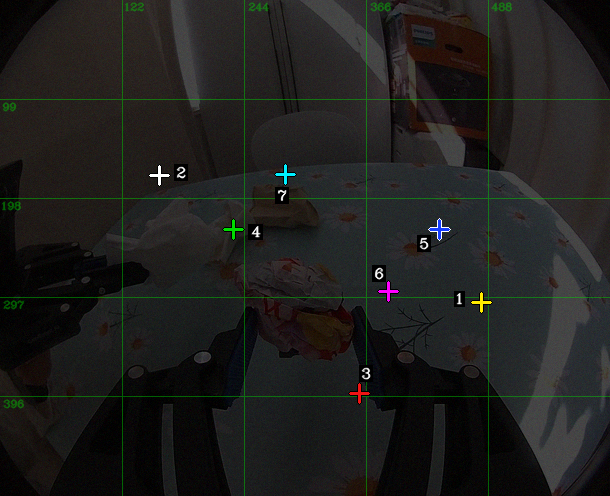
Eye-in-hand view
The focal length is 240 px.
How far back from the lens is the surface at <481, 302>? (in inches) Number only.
6.7

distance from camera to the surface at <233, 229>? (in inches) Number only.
10.0

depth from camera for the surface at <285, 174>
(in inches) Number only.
17.8

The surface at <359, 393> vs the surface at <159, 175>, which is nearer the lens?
surface at <359, 393>

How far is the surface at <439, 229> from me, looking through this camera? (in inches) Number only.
10.2

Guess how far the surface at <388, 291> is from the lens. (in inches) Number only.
8.0

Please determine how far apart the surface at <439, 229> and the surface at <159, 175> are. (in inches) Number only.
28.8

